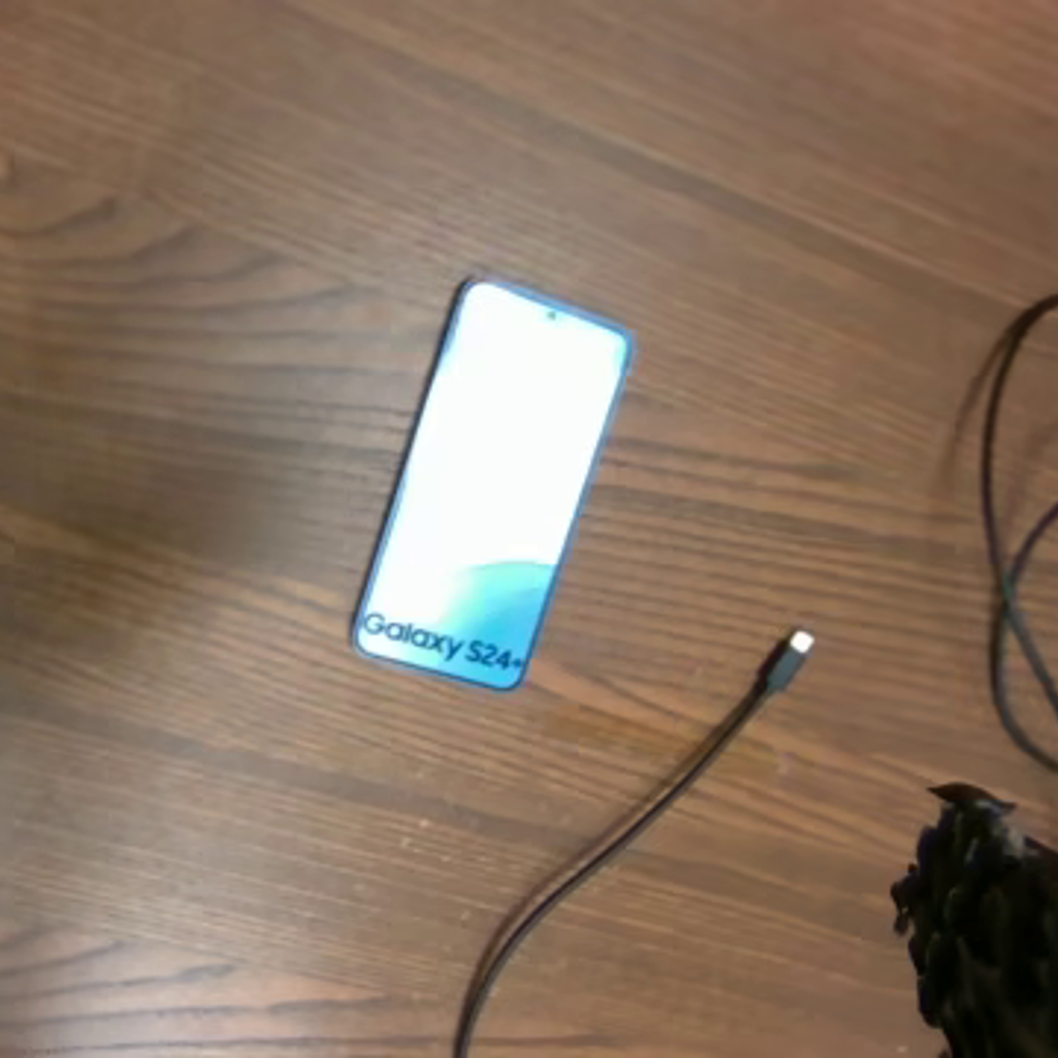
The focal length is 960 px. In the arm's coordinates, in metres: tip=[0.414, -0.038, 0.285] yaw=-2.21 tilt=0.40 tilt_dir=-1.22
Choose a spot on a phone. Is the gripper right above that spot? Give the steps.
Phone: pixel (539, 357)
Spot straight below the gripper: (226, 526)
Offset right in the picture ≈ 0.124 m
Offset up in the picture ≈ 0.067 m
Picture right, in the arm's axes = (cos(yaw), sin(yaw)) = (cos(-2.21), sin(-2.21)) = (-0.597, -0.803)
Picture up, in the arm's axes = (-sin(yaw), cos(yaw)) = (0.803, -0.597)
Move = offset right × picture right + offset up × picture up = 0.124 × (-0.597, -0.803) + 0.067 × (0.803, -0.597) = (-0.020, -0.140) m
Goal = tip + move = (0.414, -0.038) + (-0.020, -0.140) = (0.394, -0.178) m
Distance to move = √((-0.020)² + (-0.140)²) = 0.141 m
Lined up (within 0.02 m)? 0.141 ≥ 0.02, so no
